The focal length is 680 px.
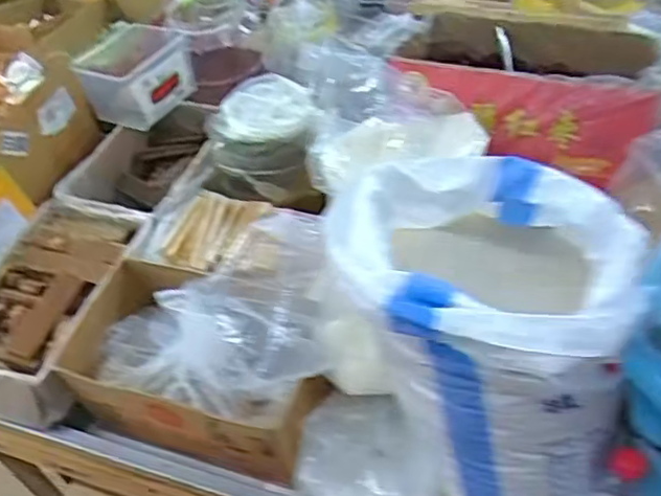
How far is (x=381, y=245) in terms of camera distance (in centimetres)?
70.4

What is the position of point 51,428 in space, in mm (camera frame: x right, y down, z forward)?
(-418, 270, 1013)

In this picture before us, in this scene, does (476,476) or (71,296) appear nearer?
(476,476)

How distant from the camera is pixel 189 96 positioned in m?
1.34

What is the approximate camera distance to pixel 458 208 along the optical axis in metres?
0.77

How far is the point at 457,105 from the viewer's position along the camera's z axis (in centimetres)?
110.3

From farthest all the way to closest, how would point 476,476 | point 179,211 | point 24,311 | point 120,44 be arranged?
point 120,44, point 179,211, point 24,311, point 476,476

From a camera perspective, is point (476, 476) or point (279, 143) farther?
point (279, 143)

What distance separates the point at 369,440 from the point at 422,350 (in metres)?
0.28

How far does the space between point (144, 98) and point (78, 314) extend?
18.32 inches

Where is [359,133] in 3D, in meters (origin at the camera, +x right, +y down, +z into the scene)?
(0.046, -0.184, 1.087)

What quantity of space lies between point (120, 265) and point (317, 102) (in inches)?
17.33

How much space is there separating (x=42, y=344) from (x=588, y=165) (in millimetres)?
900

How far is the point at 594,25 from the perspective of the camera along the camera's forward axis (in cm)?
128.6

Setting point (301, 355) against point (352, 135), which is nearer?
point (301, 355)

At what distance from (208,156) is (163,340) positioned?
360 mm

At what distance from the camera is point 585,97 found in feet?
3.38

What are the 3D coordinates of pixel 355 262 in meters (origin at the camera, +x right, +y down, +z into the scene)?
(0.024, 0.014, 0.665)

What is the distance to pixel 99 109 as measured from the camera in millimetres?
1307

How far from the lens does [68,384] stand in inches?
37.60

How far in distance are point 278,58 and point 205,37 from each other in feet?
0.51

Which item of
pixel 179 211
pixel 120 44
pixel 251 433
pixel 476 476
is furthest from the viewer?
pixel 120 44

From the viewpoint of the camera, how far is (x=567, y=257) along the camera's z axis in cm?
80.8
